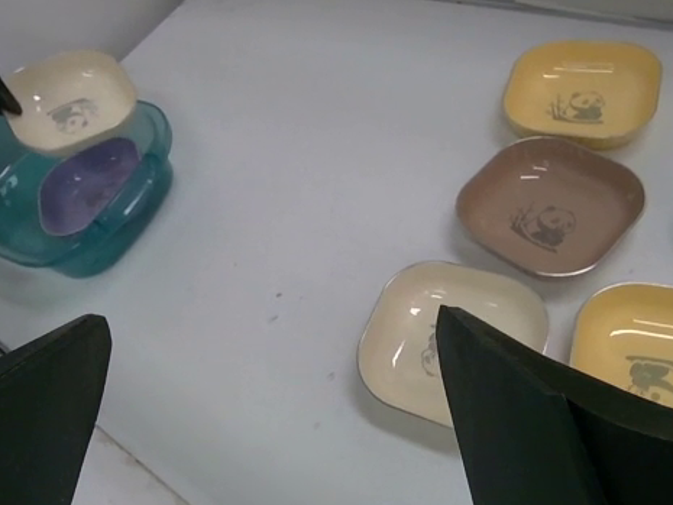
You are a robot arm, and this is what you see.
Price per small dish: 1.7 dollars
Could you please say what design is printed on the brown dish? The brown dish has a panda printed on it.
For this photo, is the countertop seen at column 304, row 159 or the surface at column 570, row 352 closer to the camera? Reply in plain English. From the camera's viewpoint, the closer of the countertop seen at column 304, row 159 and the surface at column 570, row 352 is the surface at column 570, row 352.
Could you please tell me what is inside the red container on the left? The container on the left is actually teal, and a purple dish is inside it.
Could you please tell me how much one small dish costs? 1.7 dollars
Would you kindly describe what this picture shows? Several small dishes in different colours sit on a white surface, with a teal container at the left and dark gripper fingers at the bottom edge.
